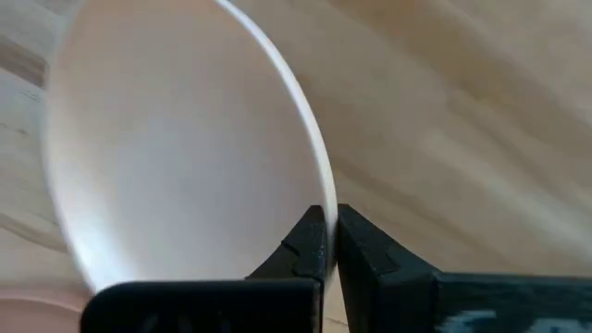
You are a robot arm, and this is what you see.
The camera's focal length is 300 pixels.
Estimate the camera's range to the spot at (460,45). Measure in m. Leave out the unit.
0.196
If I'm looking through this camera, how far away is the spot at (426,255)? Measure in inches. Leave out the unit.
8.9
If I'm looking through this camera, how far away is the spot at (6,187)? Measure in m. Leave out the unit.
0.193
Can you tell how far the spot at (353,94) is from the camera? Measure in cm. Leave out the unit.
19.7
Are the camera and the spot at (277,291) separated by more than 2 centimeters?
Yes
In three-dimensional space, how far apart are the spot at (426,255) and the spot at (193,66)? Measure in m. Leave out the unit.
0.205
